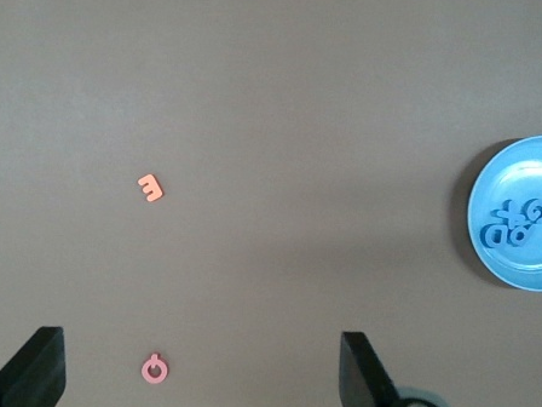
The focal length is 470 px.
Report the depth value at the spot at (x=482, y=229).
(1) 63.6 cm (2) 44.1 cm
1
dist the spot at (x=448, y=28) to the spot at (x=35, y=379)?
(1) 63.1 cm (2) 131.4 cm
1
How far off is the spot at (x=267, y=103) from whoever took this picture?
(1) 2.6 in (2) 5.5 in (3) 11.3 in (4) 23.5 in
4
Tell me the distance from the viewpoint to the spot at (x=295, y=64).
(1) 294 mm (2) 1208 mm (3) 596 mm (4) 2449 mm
3
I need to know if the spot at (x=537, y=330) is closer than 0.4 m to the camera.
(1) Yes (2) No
2
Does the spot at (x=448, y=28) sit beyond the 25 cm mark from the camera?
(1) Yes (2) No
1
